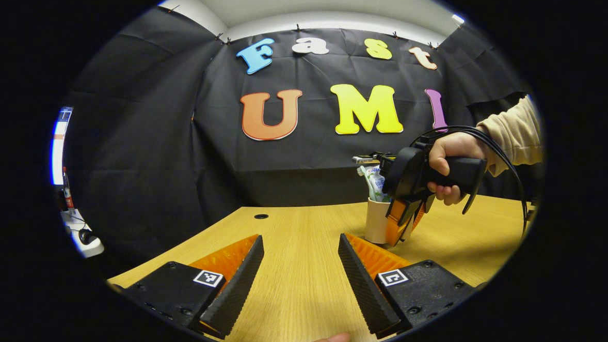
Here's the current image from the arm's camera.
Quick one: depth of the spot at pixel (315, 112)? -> 0.702 m
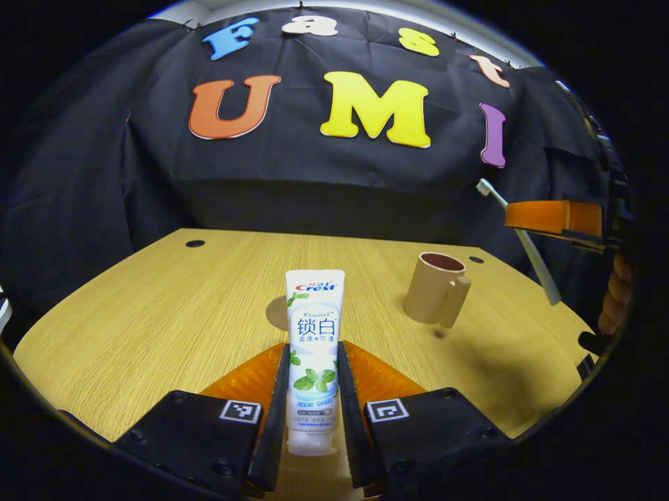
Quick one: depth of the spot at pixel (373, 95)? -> 0.517 m
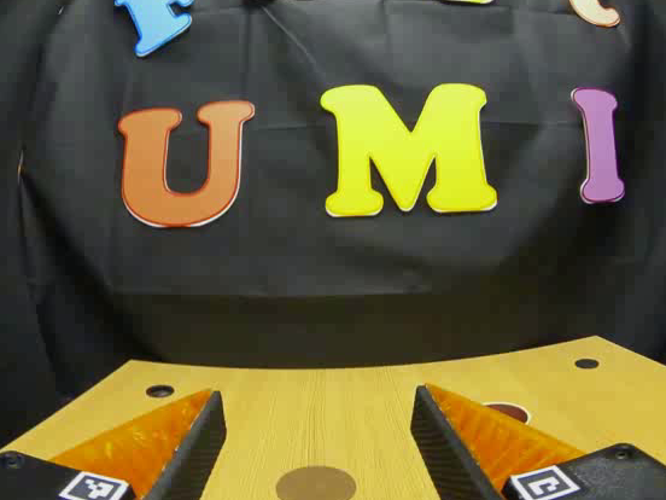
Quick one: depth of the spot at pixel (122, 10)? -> 0.668 m
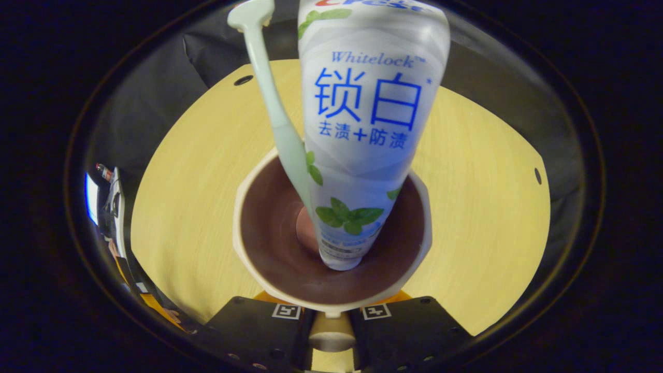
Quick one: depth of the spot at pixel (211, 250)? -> 0.170 m
